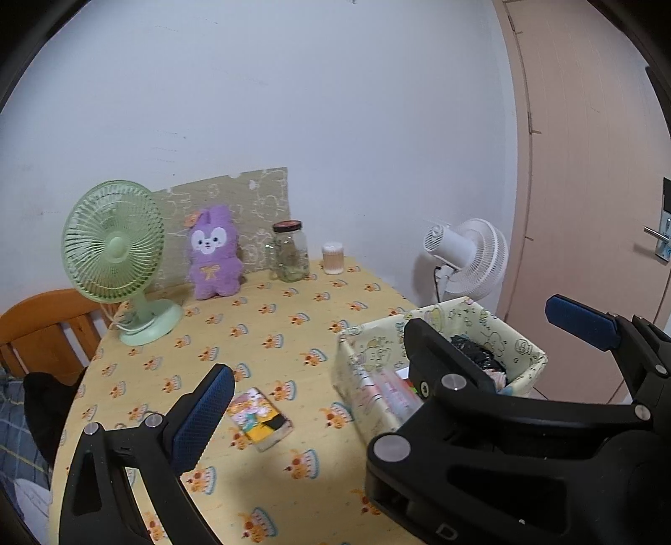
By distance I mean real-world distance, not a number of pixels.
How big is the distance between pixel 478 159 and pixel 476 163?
0.068ft

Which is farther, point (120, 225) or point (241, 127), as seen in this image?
point (241, 127)

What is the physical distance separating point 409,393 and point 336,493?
0.129m

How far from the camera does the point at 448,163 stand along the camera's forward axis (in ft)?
2.614

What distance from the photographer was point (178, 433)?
63 mm

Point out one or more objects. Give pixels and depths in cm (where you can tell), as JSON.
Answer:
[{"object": "white fan", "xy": [466, 256], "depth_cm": 73.8}, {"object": "wooden chair", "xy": [46, 322]}, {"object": "cotton swab tub", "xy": [333, 258], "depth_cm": 65.0}, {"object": "glass jar", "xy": [290, 251]}, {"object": "purple plush rabbit", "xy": [213, 253], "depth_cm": 54.5}, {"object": "green fan", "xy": [113, 256]}]

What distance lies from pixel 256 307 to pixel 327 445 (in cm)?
34.9

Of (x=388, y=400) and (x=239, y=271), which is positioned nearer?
(x=388, y=400)

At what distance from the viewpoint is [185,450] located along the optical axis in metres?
0.064

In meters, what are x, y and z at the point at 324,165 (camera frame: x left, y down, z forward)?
(0.039, -0.355, 0.656)

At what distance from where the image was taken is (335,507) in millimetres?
185

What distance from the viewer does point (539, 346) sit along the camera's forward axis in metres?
1.002

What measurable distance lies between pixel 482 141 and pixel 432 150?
0.989 feet

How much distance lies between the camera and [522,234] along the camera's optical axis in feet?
3.224

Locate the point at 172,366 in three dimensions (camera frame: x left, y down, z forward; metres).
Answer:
(0.283, 0.125, 0.363)

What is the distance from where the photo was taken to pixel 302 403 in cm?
30.9

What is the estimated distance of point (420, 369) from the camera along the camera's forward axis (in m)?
0.080

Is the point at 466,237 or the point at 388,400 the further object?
the point at 466,237
